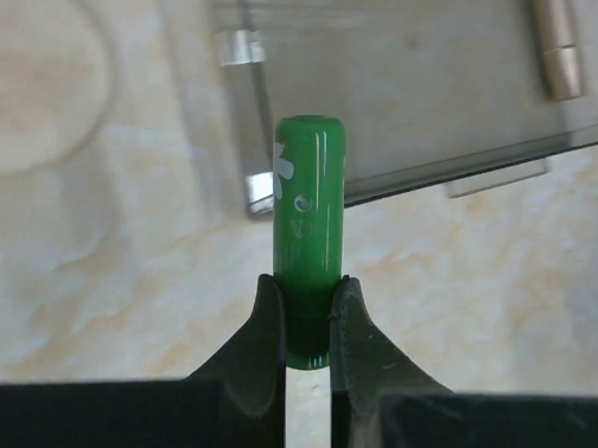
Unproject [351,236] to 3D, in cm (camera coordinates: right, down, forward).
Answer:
(2.8, 0.7, 27.5)

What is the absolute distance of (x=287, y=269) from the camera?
0.441 feet

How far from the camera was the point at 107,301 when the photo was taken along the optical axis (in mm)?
225

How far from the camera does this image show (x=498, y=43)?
1.061 feet

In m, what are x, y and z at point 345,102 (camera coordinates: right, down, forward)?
(0.025, -0.066, 0.277)

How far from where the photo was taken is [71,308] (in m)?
0.220

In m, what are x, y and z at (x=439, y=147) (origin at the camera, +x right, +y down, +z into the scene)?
(0.083, -0.045, 0.300)

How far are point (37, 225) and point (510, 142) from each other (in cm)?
27.2

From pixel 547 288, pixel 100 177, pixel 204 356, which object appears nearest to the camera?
pixel 204 356

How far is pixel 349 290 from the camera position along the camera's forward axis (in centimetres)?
12.7

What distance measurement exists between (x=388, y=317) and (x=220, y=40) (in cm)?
16.9

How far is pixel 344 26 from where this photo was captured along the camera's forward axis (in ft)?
0.915

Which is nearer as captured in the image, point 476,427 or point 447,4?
point 476,427

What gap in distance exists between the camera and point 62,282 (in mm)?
219

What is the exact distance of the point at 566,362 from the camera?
0.335m

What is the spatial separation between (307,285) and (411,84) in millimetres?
198

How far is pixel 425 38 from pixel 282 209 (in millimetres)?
215

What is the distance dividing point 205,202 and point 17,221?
79 mm

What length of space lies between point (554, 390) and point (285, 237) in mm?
102

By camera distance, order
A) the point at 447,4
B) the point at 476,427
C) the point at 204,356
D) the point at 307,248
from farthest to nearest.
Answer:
the point at 447,4
the point at 307,248
the point at 204,356
the point at 476,427

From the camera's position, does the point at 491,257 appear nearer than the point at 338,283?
No

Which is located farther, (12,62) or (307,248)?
(12,62)

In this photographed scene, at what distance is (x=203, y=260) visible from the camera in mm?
243
